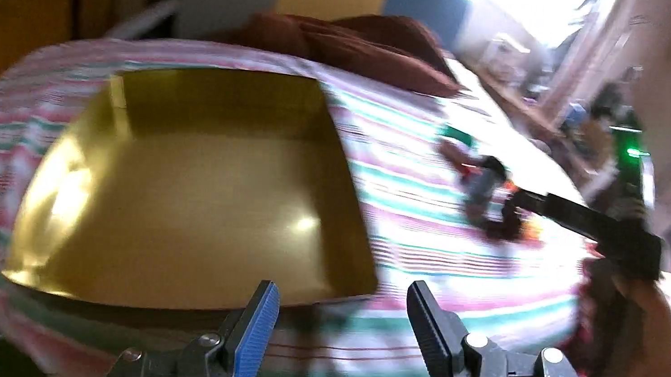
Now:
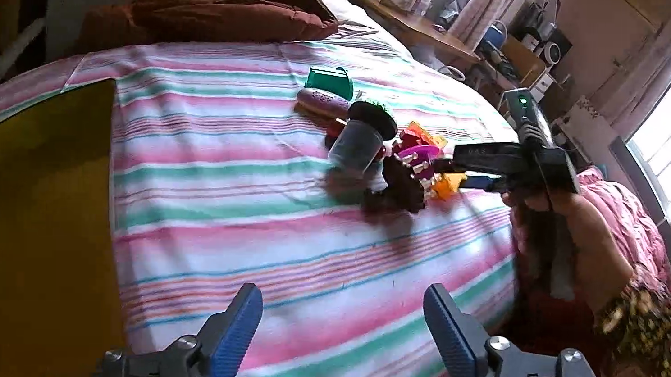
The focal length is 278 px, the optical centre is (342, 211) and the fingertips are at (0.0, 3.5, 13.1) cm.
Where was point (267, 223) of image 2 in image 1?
[427, 222]
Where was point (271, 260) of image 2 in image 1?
[432, 245]
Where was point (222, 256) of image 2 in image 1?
[404, 234]
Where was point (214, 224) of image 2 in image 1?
[395, 212]
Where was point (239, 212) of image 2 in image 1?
[410, 209]
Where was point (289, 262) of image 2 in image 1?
[442, 250]
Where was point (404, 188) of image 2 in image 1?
[511, 224]
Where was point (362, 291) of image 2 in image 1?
[483, 282]
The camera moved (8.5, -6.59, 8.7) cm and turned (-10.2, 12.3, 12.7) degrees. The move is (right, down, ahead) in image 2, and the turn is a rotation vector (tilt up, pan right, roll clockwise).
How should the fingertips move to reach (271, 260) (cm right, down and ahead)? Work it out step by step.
In image 1: (432, 245)
Lens distortion: too large to triangulate
Depth by eye ≈ 20.3 cm
Right of the camera ≈ -5.4 cm
Down from the camera ≈ 3.7 cm
From the fingertips = (right, down, depth) − fingertips = (-5.4, 3.7, 20.3) − (0.0, 3.5, 13.1) = (-5.4, 0.2, 7.2) cm
Between the fingers? no
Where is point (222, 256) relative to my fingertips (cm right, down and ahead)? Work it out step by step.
In image 1: (404, 234)
Lens distortion: too large to triangulate
Depth by eye ≈ 18.8 cm
Right of the camera ≈ -8.7 cm
Down from the camera ≈ 3.3 cm
From the fingertips = (right, down, depth) − fingertips = (-8.7, 3.3, 18.8) − (0.0, 3.5, 13.1) = (-8.7, -0.2, 5.7) cm
Between the fingers? no
